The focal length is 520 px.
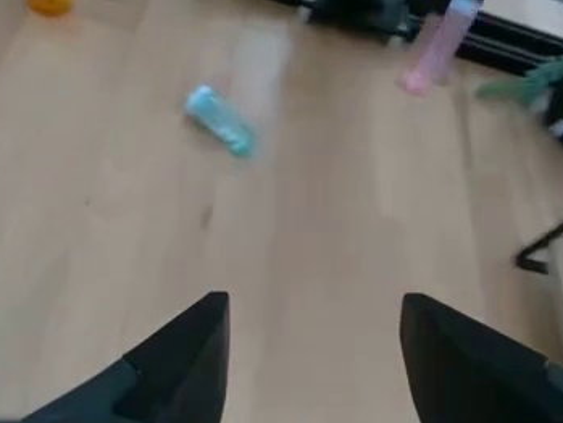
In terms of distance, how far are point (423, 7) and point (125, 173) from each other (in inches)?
16.26

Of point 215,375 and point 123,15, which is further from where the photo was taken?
point 123,15

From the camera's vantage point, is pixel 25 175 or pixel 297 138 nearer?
pixel 25 175

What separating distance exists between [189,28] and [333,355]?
0.338 meters

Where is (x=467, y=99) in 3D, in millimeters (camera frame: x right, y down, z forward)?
(202, -122, 583)

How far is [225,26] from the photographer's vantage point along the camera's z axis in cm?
52.8

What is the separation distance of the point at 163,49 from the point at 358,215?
0.235 m

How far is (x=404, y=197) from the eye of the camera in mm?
475

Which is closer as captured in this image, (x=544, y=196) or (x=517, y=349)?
(x=517, y=349)

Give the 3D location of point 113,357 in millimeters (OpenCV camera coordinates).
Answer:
(-107, 93, 325)

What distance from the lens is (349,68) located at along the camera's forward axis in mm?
550

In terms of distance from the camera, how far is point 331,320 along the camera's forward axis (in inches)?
15.22

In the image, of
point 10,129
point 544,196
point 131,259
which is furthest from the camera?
point 544,196

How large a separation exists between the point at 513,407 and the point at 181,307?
1.010 ft

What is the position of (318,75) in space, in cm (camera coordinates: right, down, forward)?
(3.6, -13.5, 53.0)

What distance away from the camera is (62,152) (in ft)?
1.295

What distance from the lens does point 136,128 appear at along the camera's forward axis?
0.428 m

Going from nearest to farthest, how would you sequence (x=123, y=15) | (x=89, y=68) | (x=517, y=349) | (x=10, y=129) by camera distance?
(x=517, y=349)
(x=10, y=129)
(x=89, y=68)
(x=123, y=15)

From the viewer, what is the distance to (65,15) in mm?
473

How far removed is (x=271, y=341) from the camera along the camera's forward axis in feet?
1.191

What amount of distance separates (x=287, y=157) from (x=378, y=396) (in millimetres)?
210

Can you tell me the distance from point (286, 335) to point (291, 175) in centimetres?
14.3

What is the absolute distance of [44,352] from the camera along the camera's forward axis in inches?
12.37
